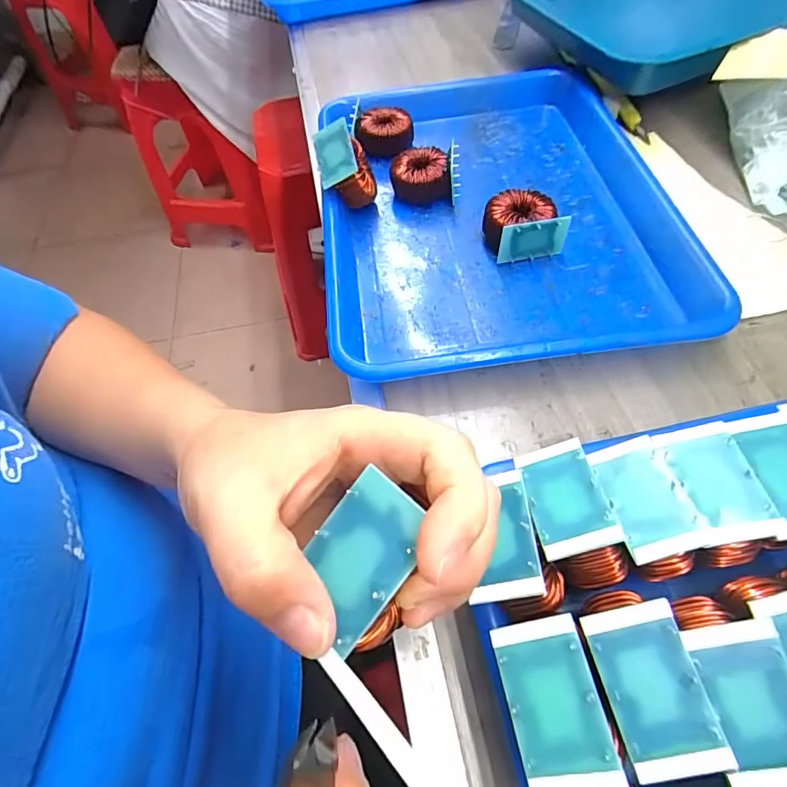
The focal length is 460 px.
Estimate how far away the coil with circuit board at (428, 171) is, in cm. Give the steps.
Endpoints: (389, 175), (458, 175)
Physical size ≈ 5.7 cm
Size in pixels = 458 − 389 = 69 px
Depth = focal length × physical size / size in pixels = 460 × 5.7 / 69 = 38.0 cm
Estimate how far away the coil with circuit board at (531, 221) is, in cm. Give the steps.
Endpoints: (482, 222), (570, 222)
Physical size ≈ 6.5 cm
Size in pixels = 570 − 482 = 88 px
Depth = focal length × physical size / size in pixels = 460 × 6.5 / 88 = 34.0 cm
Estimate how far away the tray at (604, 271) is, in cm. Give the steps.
Endpoints: (326, 300), (740, 300)
Physical size ≈ 32.5 cm
Size in pixels = 740 − 326 = 414 px
Depth = focal length × physical size / size in pixels = 460 × 32.5 / 414 = 36.1 cm
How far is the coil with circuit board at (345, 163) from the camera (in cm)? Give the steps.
Endpoints: (326, 126), (361, 208)
Physical size ≈ 7.1 cm
Size in pixels = √((361 − 326)² + (208 − 126)²) = 89 px
Depth = focal length × physical size / size in pixels = 460 × 7.1 / 89 = 36.7 cm
